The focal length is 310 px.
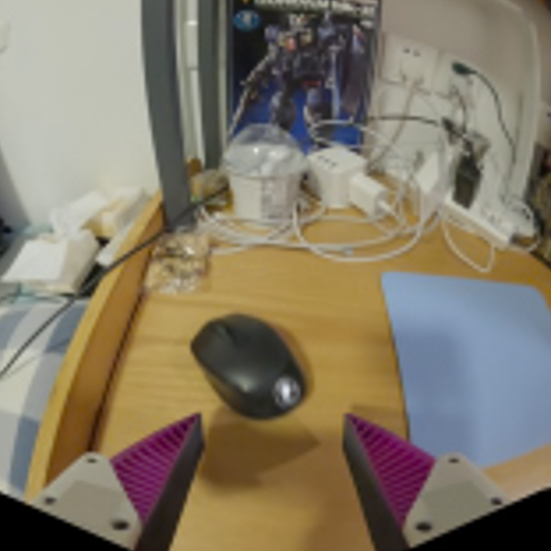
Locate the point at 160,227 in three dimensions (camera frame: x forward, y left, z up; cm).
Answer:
(33.6, 13.1, 5.7)

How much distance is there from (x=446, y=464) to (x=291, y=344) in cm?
17.8

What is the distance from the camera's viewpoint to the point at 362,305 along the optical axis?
11.37 inches

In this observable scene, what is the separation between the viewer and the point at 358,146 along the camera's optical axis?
407mm

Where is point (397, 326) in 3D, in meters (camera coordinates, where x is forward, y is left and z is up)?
(0.270, -0.114, -0.046)

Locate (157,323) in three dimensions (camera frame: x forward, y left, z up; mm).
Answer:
(269, 109, -43)

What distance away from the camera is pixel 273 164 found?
0.315 m

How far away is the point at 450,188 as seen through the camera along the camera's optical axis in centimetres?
38.2

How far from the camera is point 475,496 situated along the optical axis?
0.205ft

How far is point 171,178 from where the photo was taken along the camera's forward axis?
0.305m

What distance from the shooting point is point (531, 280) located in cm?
32.9

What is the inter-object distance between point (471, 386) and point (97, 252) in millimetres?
547

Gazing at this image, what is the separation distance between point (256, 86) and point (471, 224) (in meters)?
0.356

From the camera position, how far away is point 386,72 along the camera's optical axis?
37.8cm

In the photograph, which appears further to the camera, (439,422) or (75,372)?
(439,422)

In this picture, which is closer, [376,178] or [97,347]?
[97,347]

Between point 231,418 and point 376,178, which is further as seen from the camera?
point 376,178

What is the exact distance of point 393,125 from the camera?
1.460ft

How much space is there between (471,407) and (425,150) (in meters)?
0.433

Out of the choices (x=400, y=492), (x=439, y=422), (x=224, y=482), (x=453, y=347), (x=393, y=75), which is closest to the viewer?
(x=400, y=492)

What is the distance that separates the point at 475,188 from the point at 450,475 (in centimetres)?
39.2

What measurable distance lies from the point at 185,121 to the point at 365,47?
0.990 ft

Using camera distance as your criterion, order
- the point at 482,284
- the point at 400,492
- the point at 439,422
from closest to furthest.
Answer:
the point at 400,492 < the point at 439,422 < the point at 482,284
